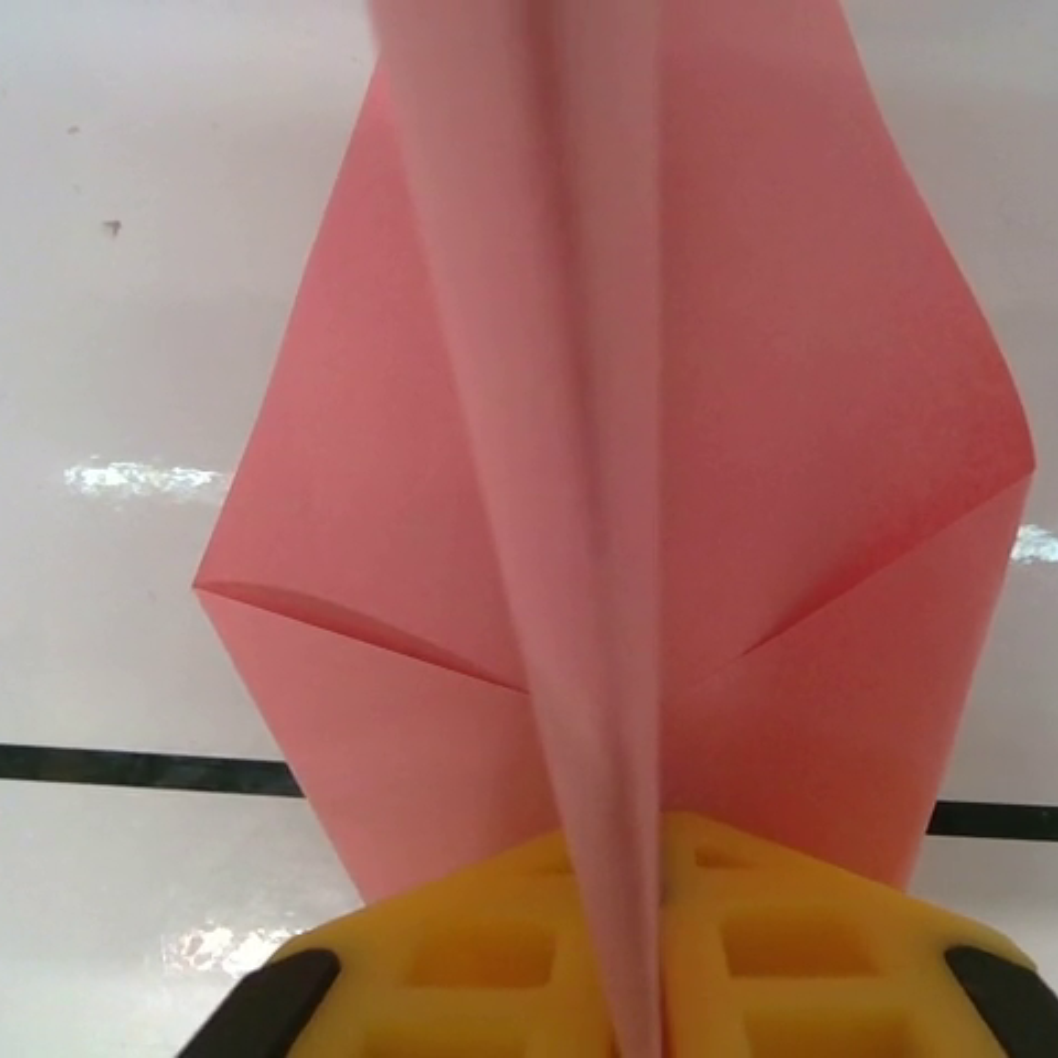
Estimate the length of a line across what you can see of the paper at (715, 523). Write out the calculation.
Real size ≈ 7.7 cm
Edge pixels: (271, 385), (991, 609)
Apparent size = √((991 - 271)² + (609 - 385)²) = 754 px
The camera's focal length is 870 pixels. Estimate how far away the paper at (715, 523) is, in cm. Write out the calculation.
Depth = focal length · real size / apparent size = 870 · 7.7 / 754 = 8.9 cm
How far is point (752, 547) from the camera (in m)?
0.086
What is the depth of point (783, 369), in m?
0.084
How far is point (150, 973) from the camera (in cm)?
9.8
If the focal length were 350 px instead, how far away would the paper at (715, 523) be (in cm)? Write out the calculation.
Depth = focal length · real size / apparent size = 350 · 7.7 / 754 = 3.6 cm
